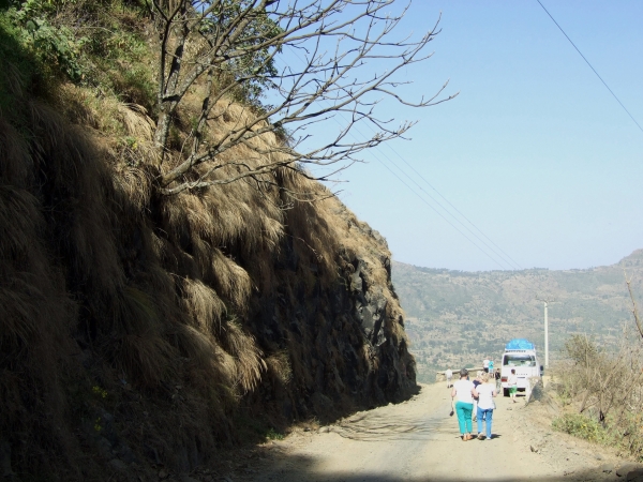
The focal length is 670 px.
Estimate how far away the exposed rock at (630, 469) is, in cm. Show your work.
Edges: (616, 475), (641, 464)
Physical size ≈ 36.0 cm
Size in pixels = √((641 − 616)² + (475 − 464)²) = 27 px
Distance = focal length × physical size ÷ size in pixels = 670 × 36.0 ÷ 27 = 893.3 cm
